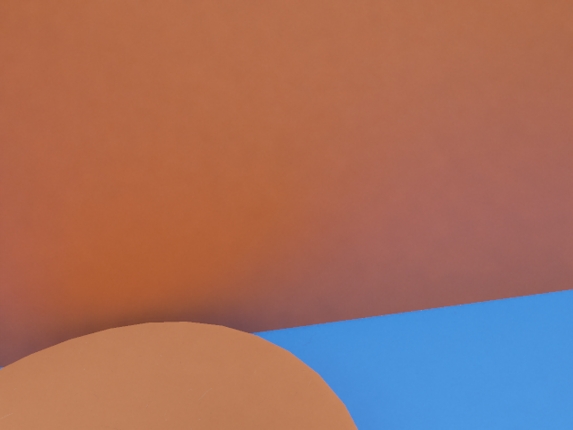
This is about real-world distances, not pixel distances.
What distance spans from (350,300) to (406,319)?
0.022 m

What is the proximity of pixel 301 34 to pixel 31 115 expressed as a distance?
0.307ft

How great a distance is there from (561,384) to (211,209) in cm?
12.9

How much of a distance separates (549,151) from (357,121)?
6.3 centimetres

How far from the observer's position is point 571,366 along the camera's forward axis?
0.209 m

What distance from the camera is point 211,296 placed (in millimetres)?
251

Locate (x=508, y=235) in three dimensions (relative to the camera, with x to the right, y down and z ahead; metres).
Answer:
(0.078, 0.007, 0.228)

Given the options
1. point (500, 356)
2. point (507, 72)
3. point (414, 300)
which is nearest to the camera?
point (507, 72)

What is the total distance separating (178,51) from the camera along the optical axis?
199 mm

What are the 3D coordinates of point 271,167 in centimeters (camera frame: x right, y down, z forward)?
(-0.5, -1.6, 21.9)

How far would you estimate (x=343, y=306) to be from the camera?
250 millimetres

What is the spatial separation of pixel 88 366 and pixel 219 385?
0.184 ft

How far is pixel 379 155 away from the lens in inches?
8.42

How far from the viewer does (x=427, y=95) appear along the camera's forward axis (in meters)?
0.202

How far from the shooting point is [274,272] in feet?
0.796

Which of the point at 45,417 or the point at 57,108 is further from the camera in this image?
the point at 45,417

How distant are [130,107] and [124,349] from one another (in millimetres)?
93

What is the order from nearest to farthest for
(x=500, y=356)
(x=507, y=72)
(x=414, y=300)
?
(x=507, y=72) < (x=500, y=356) < (x=414, y=300)

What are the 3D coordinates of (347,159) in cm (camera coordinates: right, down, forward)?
(2.1, -1.8, 21.6)

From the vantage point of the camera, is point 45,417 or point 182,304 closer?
point 45,417

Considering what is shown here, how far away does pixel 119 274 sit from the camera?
0.248 metres

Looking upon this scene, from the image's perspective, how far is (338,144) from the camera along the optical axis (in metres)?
0.213
